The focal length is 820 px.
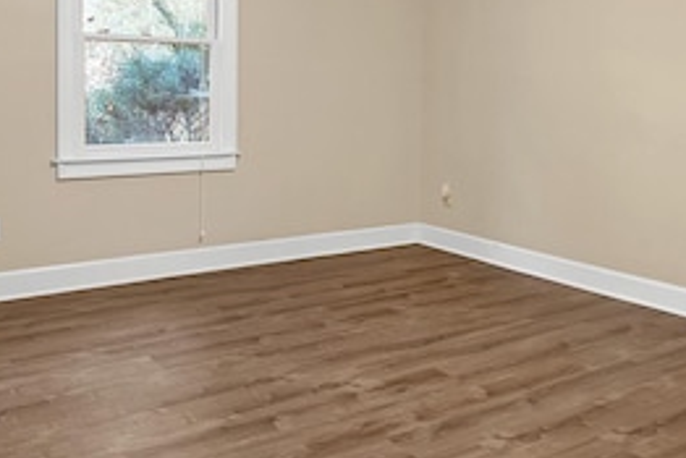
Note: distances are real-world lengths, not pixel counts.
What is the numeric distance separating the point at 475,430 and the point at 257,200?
2.85 meters

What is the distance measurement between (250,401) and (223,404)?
9 cm

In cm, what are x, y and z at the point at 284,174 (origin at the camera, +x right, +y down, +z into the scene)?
(-36, -38, 548)

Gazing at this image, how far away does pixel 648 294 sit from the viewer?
428 cm

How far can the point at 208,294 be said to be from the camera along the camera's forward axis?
15.6 feet

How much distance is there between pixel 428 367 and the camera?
11.5 ft

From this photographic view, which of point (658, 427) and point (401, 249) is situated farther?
point (401, 249)

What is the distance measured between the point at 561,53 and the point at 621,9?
53 cm

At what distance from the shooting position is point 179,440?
9.56ft

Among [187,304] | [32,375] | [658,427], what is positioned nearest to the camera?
[658,427]

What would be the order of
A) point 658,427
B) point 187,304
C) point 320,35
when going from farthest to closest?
point 320,35 → point 187,304 → point 658,427

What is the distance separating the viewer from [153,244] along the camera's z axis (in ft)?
16.8

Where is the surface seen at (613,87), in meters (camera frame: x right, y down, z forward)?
(1.53, -0.79, 4.38)

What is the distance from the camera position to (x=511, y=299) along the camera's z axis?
4.49 meters

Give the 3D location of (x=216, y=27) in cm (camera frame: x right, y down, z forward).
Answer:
(-78, -127, 517)

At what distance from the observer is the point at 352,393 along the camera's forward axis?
325 cm

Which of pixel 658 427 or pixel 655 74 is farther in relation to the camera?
pixel 655 74

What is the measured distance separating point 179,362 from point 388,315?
1080 mm

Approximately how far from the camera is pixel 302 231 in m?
5.59

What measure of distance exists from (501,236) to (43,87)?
2.85 metres

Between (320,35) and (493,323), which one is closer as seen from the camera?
(493,323)

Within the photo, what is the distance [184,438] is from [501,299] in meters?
2.10

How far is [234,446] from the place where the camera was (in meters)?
2.85
